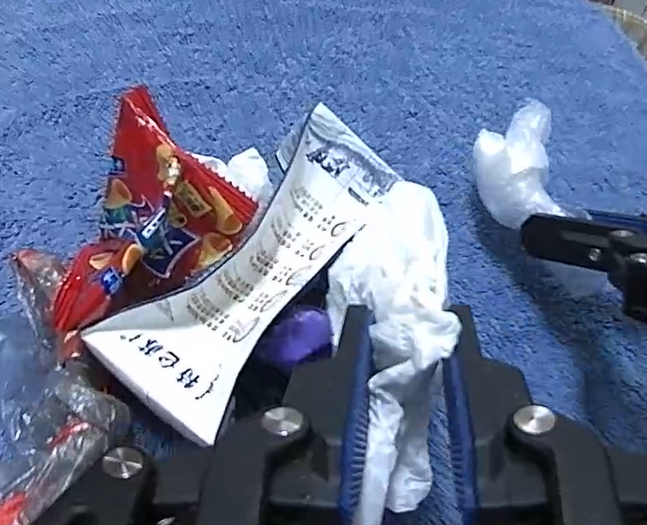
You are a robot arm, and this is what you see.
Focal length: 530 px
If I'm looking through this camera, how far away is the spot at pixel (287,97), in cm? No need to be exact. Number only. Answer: 27
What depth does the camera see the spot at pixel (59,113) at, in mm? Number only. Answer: 253
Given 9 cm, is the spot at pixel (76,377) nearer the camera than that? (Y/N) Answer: N.
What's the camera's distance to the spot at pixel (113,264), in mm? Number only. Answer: 148
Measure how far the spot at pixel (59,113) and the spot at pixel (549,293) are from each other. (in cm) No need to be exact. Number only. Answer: 26
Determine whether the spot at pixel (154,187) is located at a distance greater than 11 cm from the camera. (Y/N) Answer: Y.
